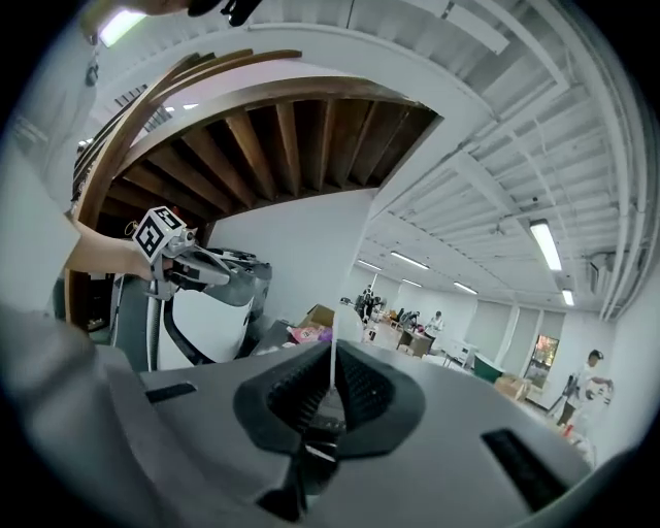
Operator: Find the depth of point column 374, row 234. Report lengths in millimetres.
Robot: 3822 millimetres or so.
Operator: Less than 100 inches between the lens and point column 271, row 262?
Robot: Yes.
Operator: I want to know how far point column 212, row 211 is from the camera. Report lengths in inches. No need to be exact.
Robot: That's 61 inches.
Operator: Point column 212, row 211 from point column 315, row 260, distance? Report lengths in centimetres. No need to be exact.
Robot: My estimate is 140 centimetres.
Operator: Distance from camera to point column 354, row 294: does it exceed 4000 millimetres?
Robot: Yes.
